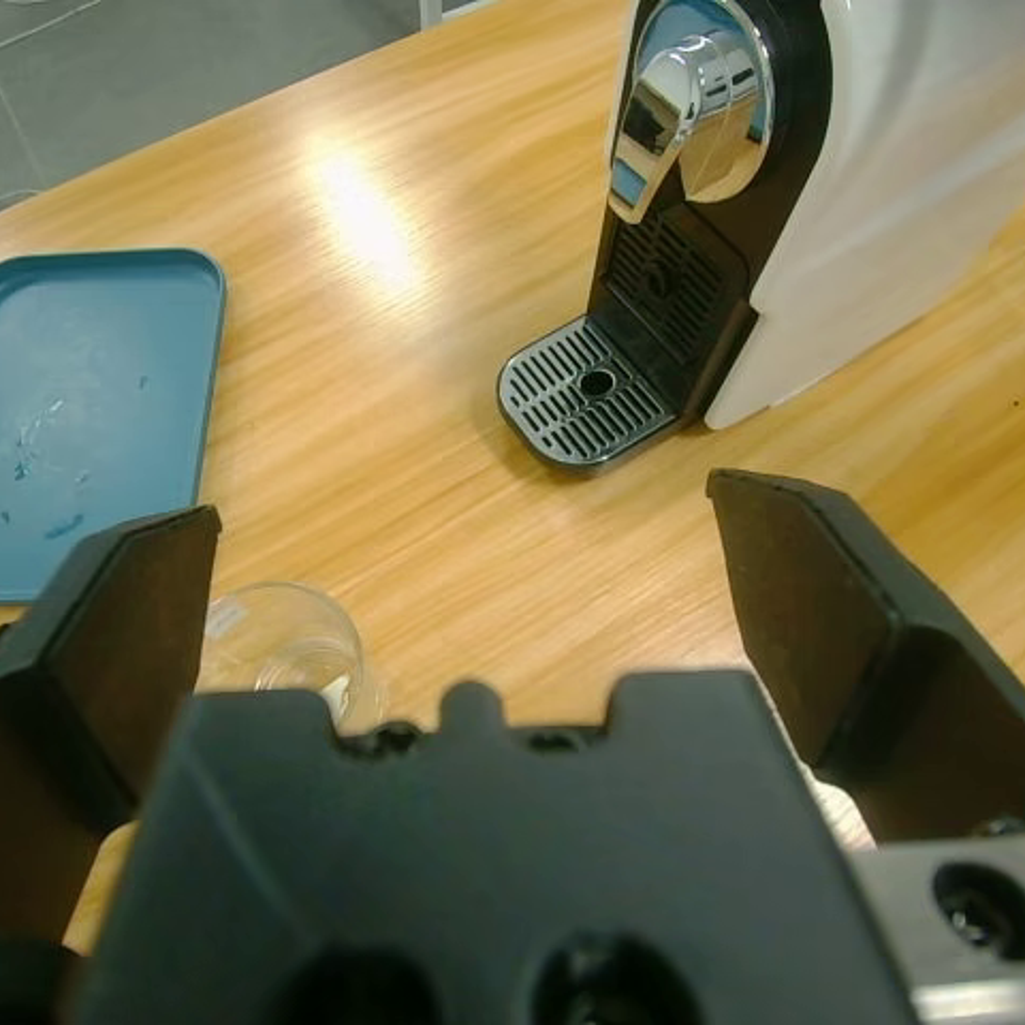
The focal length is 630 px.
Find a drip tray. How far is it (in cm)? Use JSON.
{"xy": [573, 396], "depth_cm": 34.6}
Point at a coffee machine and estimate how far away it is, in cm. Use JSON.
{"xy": [818, 159], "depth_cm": 20.0}
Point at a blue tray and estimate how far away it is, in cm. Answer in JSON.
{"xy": [65, 421], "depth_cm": 38.1}
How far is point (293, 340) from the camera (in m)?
0.399
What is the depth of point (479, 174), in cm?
44.6
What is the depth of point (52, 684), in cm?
7.4
